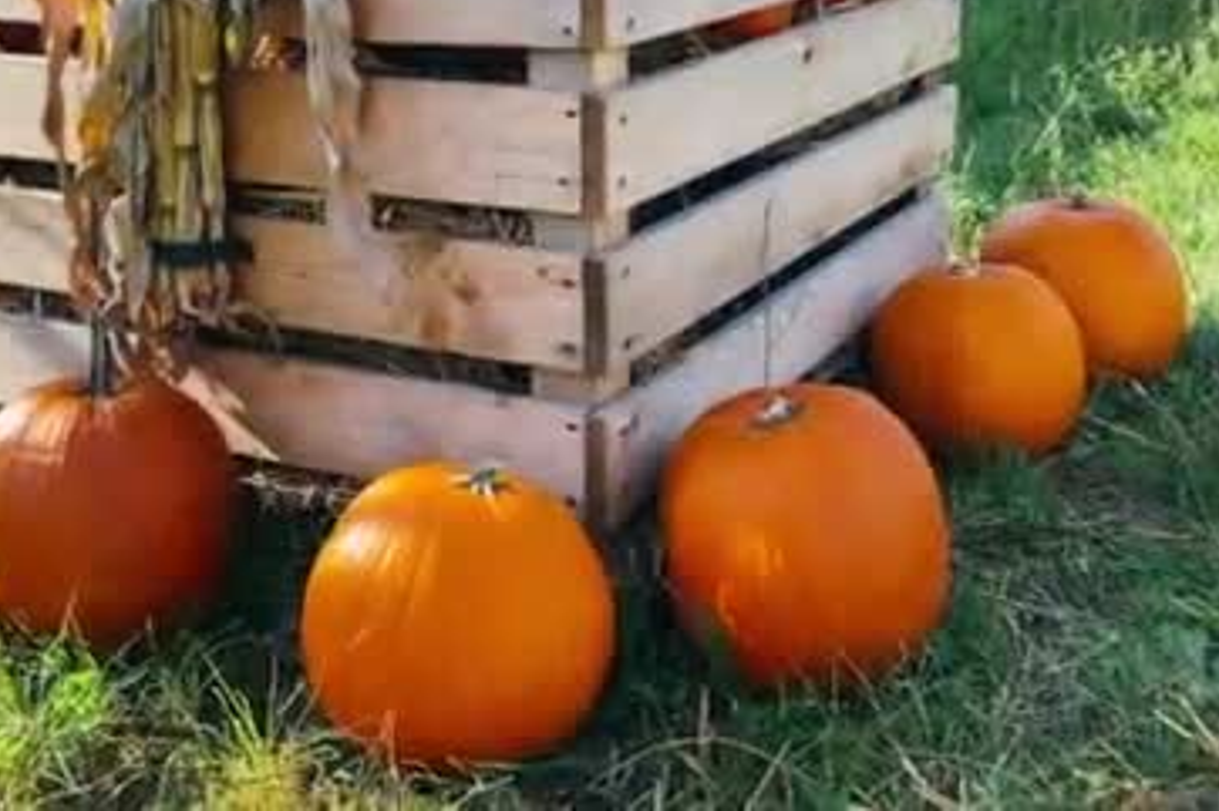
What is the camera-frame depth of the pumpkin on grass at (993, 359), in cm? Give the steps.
Edge pixels: (869, 358), (1088, 359)
Physical span parallel to the image plane ~ 30.3 cm
Apparent span = sqrt((1088 - 869)**2 + (359 - 358)**2) = 219 px
Focal length ~ 2000 px
Depth = focal length * physical span / apparent span = 2000 * 30.3 / 219 = 276.7 cm
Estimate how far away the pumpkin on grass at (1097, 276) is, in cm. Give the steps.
Edge pixels: (1007, 209), (1166, 370)
Physical span parallel to the image plane ~ 34.4 cm
Apparent span = sqrt((1166 - 1007)**2 + (370 - 209)**2) = 226 px
Depth = focal length * physical span / apparent span = 2000 * 34.4 / 226 = 304.4 cm
